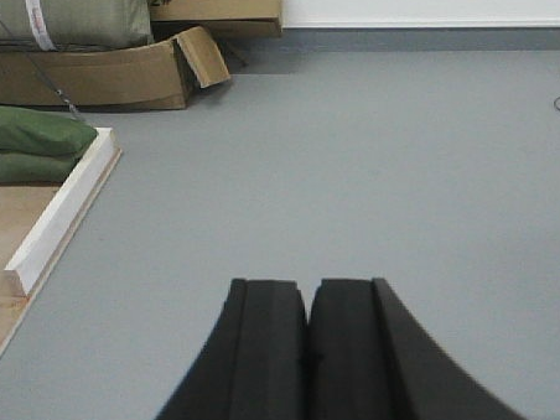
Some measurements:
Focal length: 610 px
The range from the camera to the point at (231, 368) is 0.11 metres.
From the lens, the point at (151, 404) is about 1.21 metres away.
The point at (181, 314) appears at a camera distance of 1.39 metres.
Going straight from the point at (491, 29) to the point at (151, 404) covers 2.03 metres.
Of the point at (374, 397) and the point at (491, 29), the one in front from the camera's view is the point at (374, 397).
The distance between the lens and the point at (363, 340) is 0.12 metres.
